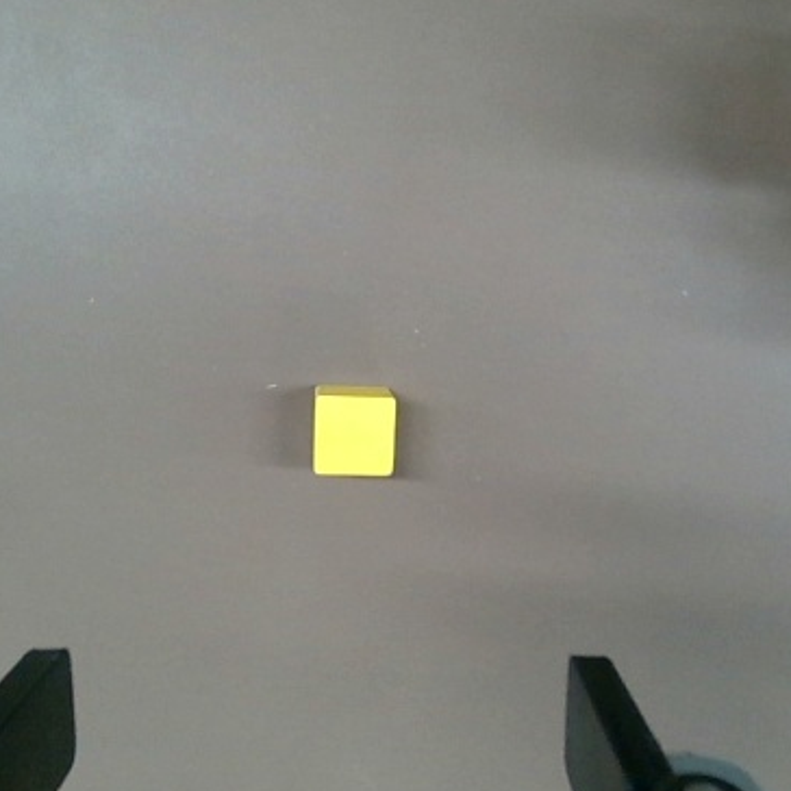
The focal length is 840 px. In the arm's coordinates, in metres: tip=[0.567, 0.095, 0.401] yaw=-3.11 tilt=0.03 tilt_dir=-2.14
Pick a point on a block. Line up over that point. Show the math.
Block: pixel (353, 435)
Where the gripper would land: (349, 417)
Error right in the picture ≈ 0.003 m
Error up in the picture ≈ -0.012 m
Picture right, in the arm's axes = (cos(yaw), sin(yaw)) = (cos(-3.11), sin(-3.11)) = (-1.000, -0.032)
Picture up, in the arm's axes = (-sin(yaw), cos(yaw)) = (0.032, -1.000)
Move = error right · picture right + error up · picture up = 0.003 · (-1.000, -0.032) + (-0.012) · (0.032, -1.000) = (-0.003, 0.012) m
Goal = tip + move = (0.567, 0.095) + (-0.003, 0.012) = (0.564, 0.107) m
Distance to move = √((-0.003)² + 0.012²) = 0.012 m
Already lined up (within 0.02 m)? 0.012 < 0.02, so yes
